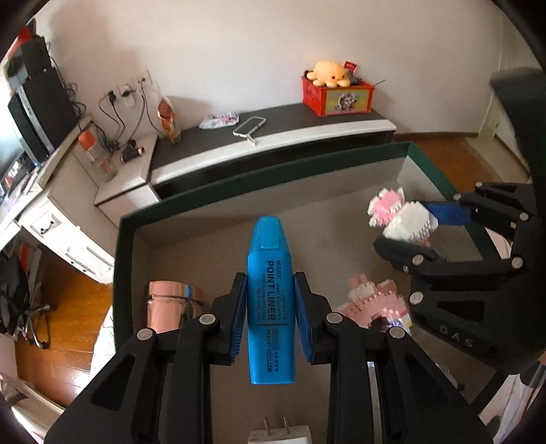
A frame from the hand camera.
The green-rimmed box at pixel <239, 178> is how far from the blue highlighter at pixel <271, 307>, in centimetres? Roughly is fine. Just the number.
9
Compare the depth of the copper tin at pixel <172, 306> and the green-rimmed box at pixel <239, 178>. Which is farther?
green-rimmed box
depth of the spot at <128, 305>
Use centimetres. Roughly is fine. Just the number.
11
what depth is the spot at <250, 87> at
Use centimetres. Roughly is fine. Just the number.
86
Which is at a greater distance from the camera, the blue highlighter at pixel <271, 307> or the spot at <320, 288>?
spot at <320, 288>
